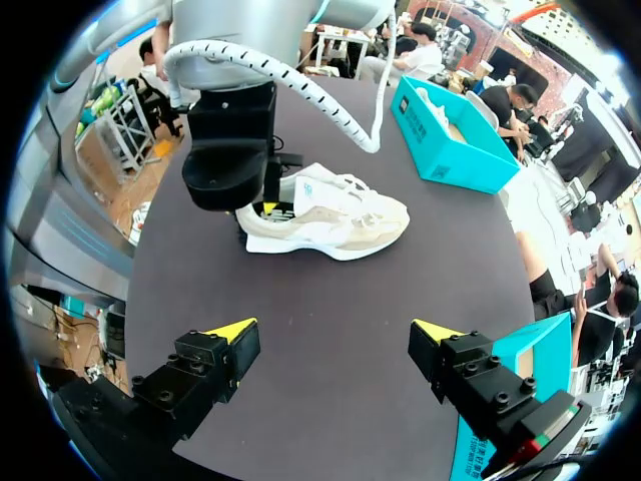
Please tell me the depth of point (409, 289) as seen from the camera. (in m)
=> Approximately 0.353m.
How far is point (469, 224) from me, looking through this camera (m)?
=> About 0.444m from the camera.
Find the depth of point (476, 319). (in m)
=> Around 0.347m.
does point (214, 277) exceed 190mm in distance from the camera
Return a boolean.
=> True
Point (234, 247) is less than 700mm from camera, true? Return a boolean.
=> True
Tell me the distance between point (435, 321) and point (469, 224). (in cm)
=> About 26.3cm apart.
